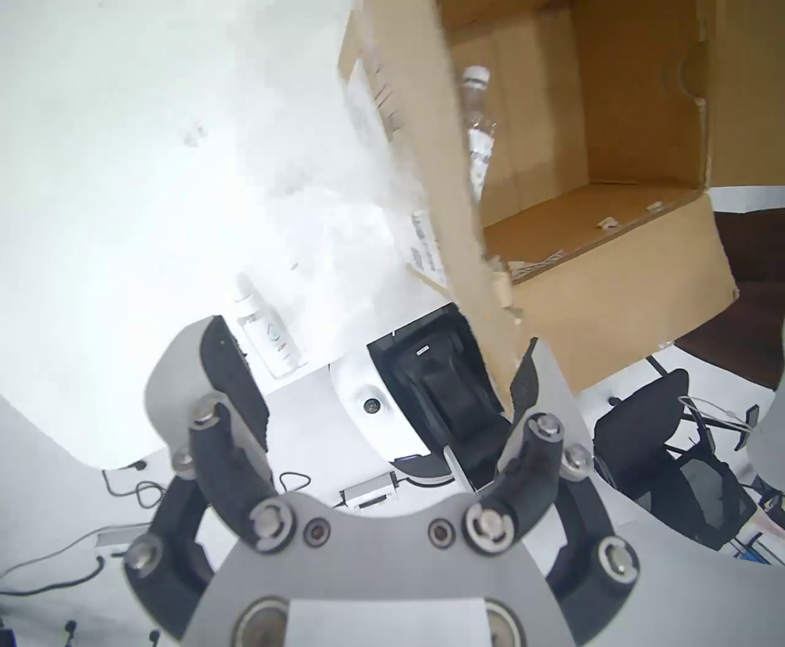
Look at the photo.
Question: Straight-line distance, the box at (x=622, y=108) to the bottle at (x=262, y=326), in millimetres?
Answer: about 503 mm

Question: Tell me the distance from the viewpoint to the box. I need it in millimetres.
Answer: about 318 mm

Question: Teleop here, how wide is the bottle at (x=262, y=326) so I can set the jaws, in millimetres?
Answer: about 44 mm

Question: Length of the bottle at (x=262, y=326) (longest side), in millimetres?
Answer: about 133 mm

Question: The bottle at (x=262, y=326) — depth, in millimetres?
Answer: about 357 mm

